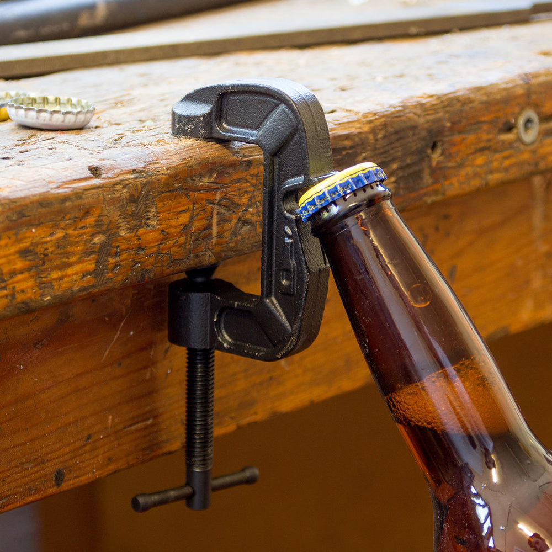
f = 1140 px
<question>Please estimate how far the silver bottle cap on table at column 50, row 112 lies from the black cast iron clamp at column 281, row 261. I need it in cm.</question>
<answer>11.5</answer>
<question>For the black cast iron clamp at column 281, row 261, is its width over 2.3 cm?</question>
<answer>yep</answer>
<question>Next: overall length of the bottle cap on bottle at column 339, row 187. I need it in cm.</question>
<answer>2.8</answer>
